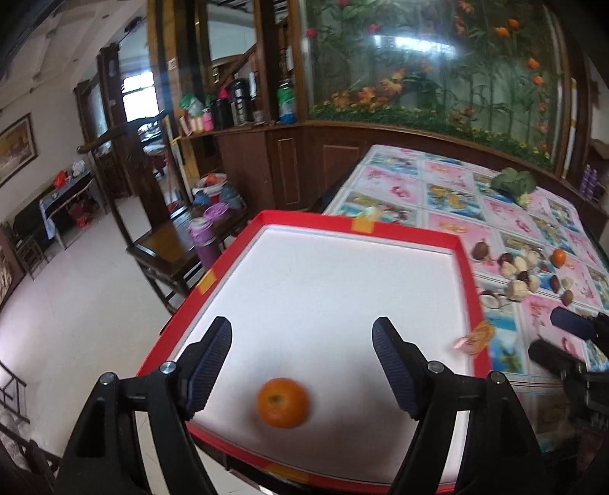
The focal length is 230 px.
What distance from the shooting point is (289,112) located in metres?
1.269

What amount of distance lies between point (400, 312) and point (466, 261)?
97 mm

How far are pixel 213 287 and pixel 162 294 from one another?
0.989 meters

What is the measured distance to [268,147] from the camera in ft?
4.470

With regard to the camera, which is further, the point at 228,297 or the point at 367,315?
the point at 228,297

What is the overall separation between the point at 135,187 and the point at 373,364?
1032mm

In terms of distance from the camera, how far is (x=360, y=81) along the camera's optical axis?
1.064 metres

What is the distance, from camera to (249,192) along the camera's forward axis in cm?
166.1

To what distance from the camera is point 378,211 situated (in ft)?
1.173

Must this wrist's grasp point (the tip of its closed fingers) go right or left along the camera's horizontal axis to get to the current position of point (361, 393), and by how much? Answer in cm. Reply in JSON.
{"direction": "right", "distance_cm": 4.3}

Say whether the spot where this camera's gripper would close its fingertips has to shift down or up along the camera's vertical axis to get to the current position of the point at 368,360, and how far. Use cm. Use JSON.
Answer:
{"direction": "down", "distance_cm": 4.6}

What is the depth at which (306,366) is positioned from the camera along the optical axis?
0.551 feet

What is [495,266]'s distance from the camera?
24.8 cm

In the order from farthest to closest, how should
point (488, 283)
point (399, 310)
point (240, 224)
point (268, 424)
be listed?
point (240, 224) > point (488, 283) > point (399, 310) > point (268, 424)

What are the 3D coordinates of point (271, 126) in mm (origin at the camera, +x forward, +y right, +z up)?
(1306, -190, 825)

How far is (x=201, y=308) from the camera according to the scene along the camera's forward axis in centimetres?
21.4

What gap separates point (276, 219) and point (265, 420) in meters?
0.243

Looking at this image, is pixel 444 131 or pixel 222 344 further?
pixel 444 131

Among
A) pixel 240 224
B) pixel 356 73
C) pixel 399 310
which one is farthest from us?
pixel 356 73

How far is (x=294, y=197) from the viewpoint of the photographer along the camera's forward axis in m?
1.639

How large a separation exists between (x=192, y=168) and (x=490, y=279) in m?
2.134

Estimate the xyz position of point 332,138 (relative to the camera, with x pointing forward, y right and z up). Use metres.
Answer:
(1.310, 0.186, 0.731)

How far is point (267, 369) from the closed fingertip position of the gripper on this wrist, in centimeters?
7.0

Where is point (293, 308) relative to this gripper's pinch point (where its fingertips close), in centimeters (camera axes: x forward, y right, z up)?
(8.2, -0.8, -1.2)

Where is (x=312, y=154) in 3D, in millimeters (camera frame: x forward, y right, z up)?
(1443, 69, 675)

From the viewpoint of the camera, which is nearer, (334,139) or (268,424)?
(268,424)

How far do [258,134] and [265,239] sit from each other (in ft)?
4.162
